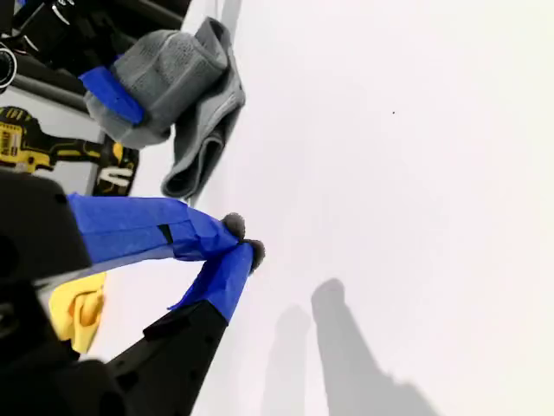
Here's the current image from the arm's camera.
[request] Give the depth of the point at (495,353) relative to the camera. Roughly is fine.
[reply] 96 mm
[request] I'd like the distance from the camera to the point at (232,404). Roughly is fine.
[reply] 189 mm
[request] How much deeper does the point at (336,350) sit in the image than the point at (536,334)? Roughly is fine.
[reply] 51 mm
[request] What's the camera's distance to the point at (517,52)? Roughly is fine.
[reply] 110 mm
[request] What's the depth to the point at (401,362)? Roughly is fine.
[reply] 117 mm
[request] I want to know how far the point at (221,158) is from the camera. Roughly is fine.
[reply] 288 mm
